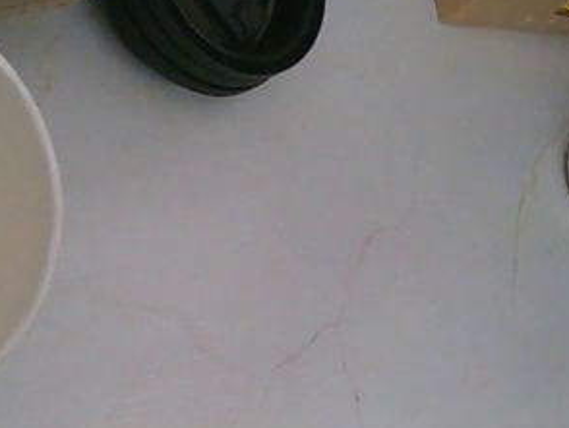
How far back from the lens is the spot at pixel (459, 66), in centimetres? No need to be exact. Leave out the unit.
44
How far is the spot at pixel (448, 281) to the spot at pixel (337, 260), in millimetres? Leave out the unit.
71
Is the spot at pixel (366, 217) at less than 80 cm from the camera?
yes
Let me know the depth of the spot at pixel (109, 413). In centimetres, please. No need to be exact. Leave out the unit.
28
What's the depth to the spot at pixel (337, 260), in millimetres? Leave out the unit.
359
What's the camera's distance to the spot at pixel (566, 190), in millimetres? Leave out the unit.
471
